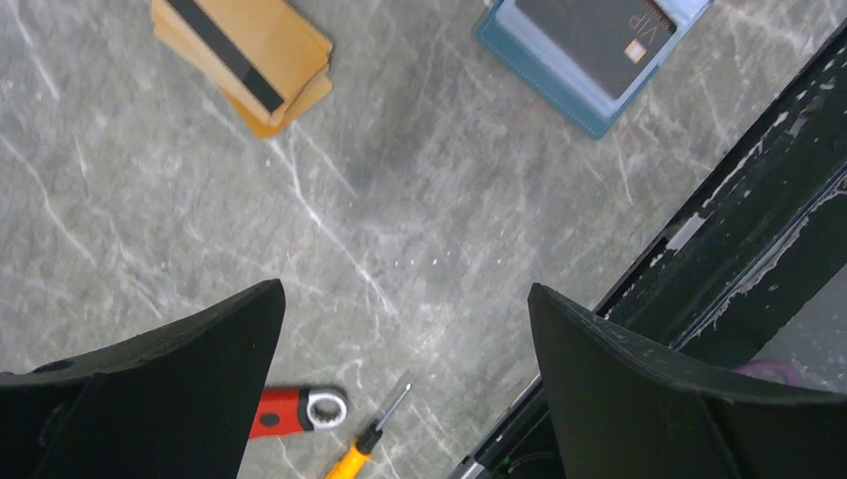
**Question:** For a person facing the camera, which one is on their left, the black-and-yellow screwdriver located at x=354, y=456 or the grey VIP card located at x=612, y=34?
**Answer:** the grey VIP card

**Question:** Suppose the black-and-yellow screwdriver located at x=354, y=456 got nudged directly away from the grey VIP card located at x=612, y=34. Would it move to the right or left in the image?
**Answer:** left

